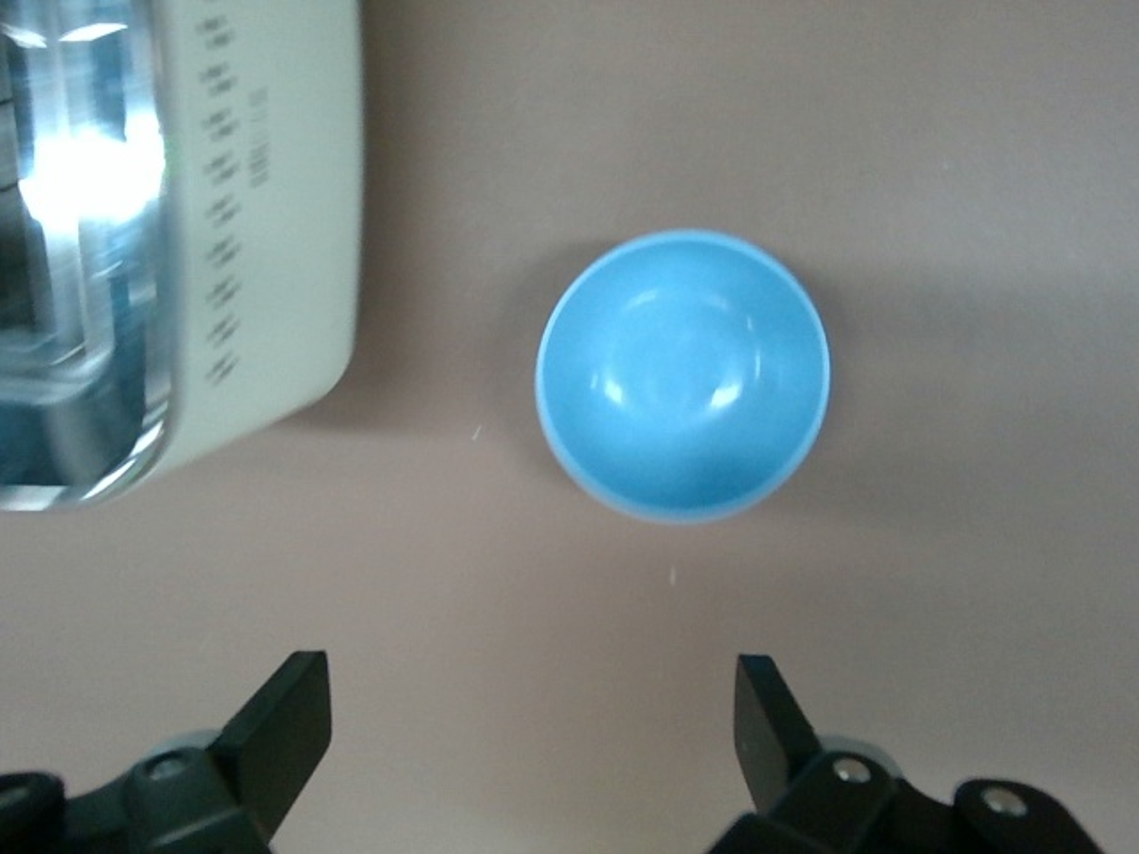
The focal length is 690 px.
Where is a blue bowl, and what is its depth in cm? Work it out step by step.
Position in the image: (682, 381)
Endpoints: (536, 377), (828, 377)
Apparent span = 828 - 536 = 292 px
Real span ≈ 13.7 cm
Depth = focal length · real span / apparent span = 690 · 13.7 / 292 = 32.4 cm
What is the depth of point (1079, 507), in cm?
37.4
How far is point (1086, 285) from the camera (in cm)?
34.6
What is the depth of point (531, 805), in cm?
44.7
